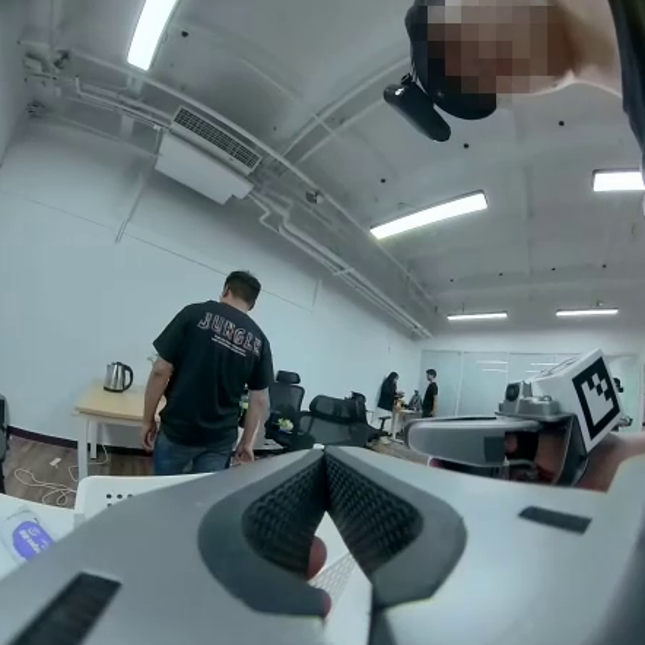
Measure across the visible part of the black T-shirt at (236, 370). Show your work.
Real size ~ 46.0 cm
Opposite edges: (173, 377), (272, 367)
Apparent size = sqrt((272 - 173)**2 + (377 - 367)**2) = 100 px
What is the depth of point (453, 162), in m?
1.910
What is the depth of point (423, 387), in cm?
550.5
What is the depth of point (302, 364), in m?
3.249
